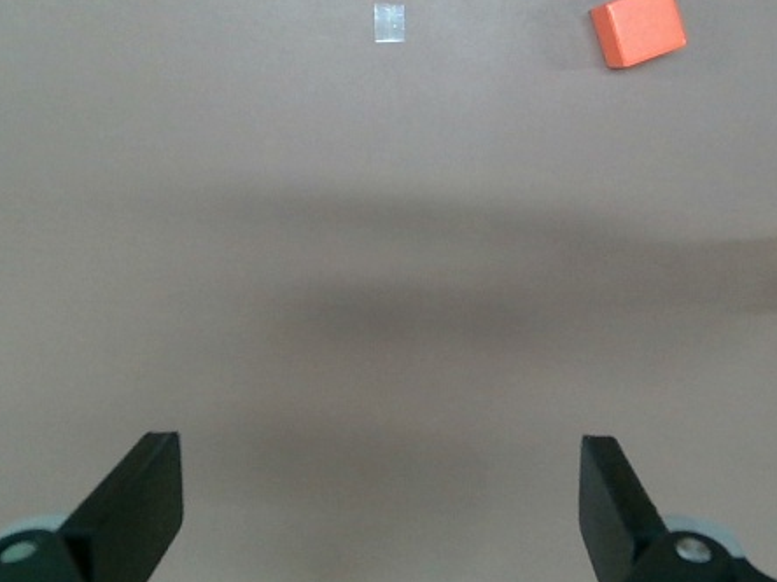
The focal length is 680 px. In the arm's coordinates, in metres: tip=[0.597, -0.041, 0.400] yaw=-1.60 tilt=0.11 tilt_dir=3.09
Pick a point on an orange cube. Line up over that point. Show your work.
Orange cube: pixel (639, 28)
Where the gripper would land: (414, 175)
Gap right in the image ≈ 0.169 m
Gap up in the image ≈ 0.114 m
Image right, in the arm's axes = (cos(yaw), sin(yaw)) = (cos(-1.60), sin(-1.60)) = (-0.029, -1.000)
Image up, in the arm's axes = (-sin(yaw), cos(yaw)) = (1.000, -0.029)
Move = gap right × image right + gap up × image up = 0.169 × (-0.029, -1.000) + 0.114 × (1.000, -0.029) = (0.109, -0.172) m
New position = tip + move = (0.597, -0.041) + (0.109, -0.172) = (0.706, -0.213) m
Distance to move = √(0.109² + (-0.172)²) = 0.204 m
Lined up before moving (within 0.02 m)? 0.204 ≥ 0.02, so no
